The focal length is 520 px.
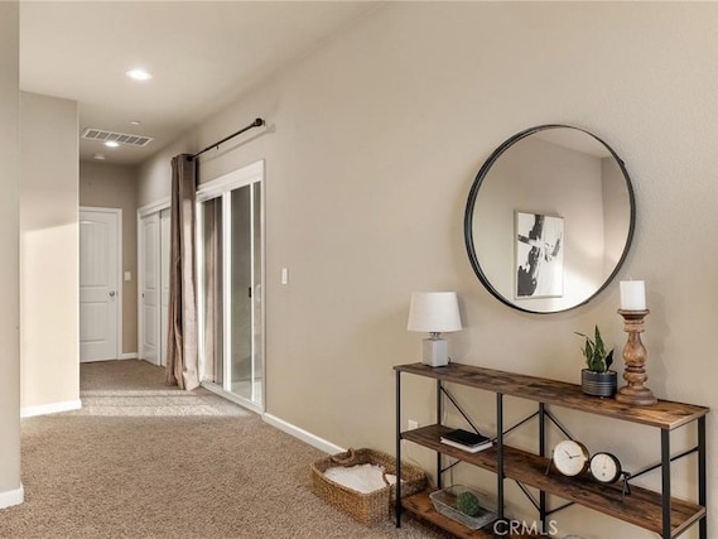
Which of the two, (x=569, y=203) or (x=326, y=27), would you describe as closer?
(x=569, y=203)

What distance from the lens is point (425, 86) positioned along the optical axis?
2.68 m

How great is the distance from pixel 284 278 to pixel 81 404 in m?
2.33

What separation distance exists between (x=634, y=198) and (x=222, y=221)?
12.4 ft

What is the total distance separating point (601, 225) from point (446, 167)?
33.9 inches

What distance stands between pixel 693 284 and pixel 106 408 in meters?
4.47

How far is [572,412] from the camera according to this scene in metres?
2.05

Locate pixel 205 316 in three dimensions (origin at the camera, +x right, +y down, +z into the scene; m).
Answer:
(-1.55, 0.47, 5.26)

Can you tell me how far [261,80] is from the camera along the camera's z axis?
13.2 feet

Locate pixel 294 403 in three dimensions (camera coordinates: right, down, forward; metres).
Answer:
(-0.46, 0.96, 3.75)

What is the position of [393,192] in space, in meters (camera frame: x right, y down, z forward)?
(0.19, -0.43, 2.88)

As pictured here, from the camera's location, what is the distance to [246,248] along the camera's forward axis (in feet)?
14.8

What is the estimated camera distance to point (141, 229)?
6.93 m

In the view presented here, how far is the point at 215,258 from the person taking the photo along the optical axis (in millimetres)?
5011

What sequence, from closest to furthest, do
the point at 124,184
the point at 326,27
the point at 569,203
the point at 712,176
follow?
the point at 712,176
the point at 569,203
the point at 326,27
the point at 124,184

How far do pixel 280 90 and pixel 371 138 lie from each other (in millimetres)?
1203

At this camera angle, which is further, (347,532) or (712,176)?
(347,532)

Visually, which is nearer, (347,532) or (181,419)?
(347,532)

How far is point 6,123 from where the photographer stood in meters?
2.67

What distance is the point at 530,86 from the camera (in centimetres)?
219

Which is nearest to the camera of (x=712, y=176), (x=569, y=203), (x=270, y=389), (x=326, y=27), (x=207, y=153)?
(x=712, y=176)

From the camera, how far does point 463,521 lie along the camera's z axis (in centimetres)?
219

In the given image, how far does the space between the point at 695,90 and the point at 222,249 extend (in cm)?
398
